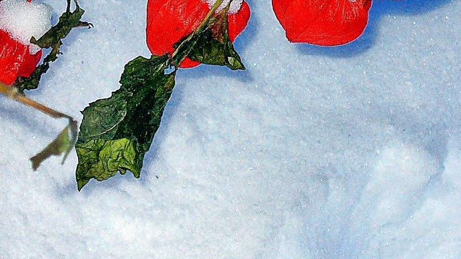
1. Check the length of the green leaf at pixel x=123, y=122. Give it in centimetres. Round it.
6 cm
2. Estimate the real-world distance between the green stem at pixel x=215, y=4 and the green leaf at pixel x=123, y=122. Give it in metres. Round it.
0.06 m
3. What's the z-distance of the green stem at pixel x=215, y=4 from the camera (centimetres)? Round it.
37 cm
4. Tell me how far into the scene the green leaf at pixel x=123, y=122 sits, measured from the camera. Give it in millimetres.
383 mm
